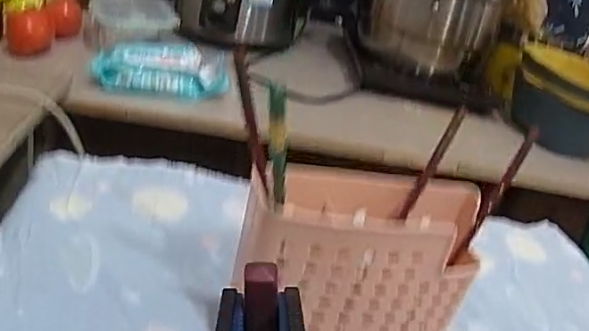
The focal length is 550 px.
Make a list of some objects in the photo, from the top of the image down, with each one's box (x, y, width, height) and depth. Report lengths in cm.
- red tomato: [5, 9, 49, 47], 82.3 cm
- blue wet wipes pack: [90, 42, 138, 59], 78.3 cm
- green chopstick: [269, 82, 19, 124], 29.3 cm

